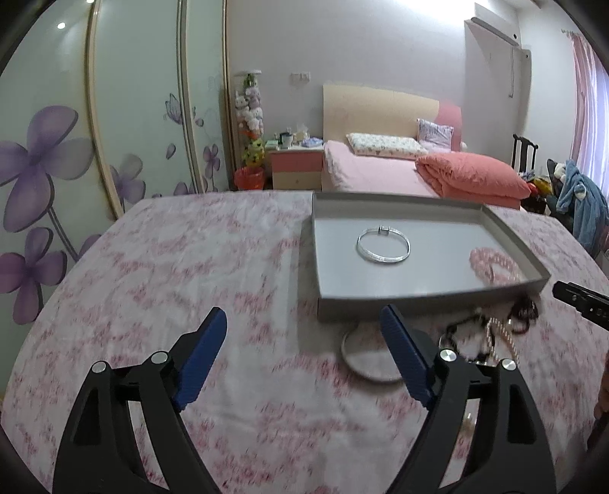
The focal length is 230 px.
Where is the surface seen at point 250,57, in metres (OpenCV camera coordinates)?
(-0.493, -1.756, 1.613)

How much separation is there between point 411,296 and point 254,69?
2.331 m

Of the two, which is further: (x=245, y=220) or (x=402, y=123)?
(x=402, y=123)

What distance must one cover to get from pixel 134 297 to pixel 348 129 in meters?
2.198

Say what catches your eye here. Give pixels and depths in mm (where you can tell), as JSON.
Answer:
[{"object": "pale bangle", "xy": [367, 357]}, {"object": "pearl strand", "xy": [502, 334]}, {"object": "grey tray", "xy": [430, 301], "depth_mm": 185}, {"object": "pink bead bracelet", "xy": [495, 263]}, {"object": "pink bed", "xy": [418, 171], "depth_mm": 1474}, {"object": "nightstand", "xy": [295, 167], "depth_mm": 1948}]

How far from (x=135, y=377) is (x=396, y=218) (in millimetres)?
370

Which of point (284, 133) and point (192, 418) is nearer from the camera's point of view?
point (192, 418)

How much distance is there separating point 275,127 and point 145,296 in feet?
7.151

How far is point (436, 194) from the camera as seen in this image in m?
1.206

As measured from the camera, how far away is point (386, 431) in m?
0.120

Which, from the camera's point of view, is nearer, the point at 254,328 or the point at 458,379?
the point at 458,379

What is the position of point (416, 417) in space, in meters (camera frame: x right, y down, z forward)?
(0.084, 0.127, 0.125)

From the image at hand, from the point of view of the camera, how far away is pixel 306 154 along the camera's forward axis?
1869mm

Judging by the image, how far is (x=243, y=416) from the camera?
132mm

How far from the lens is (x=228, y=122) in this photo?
1889mm

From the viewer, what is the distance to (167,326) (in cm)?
19.2

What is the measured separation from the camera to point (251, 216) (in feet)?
1.188

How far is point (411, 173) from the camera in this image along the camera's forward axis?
145.4cm
